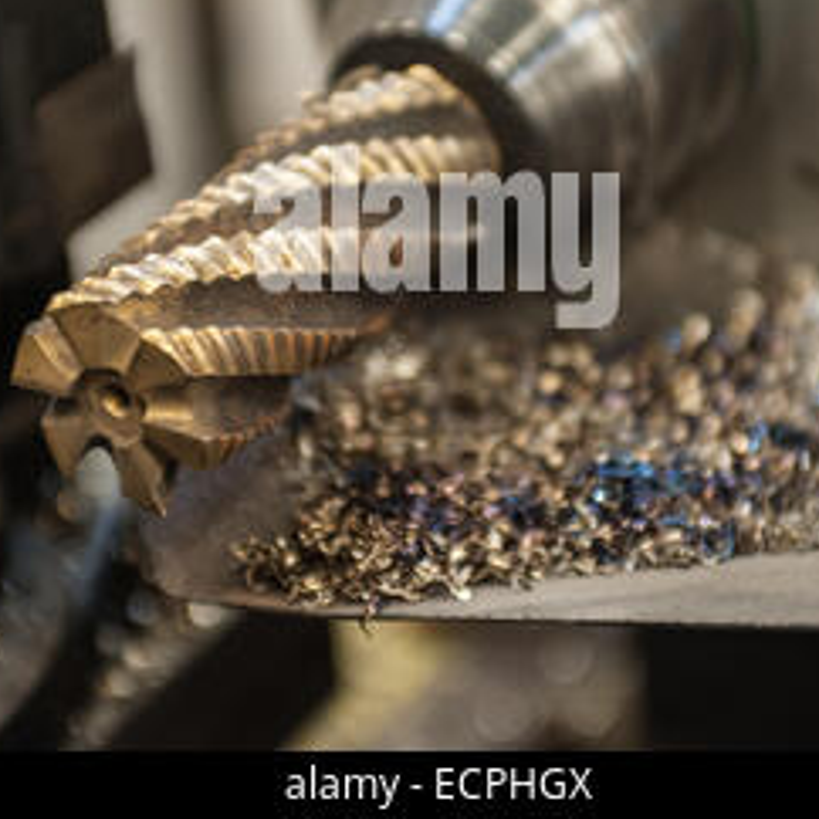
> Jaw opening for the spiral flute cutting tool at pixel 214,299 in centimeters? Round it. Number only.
3
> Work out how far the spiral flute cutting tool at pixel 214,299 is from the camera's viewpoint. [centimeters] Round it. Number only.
41
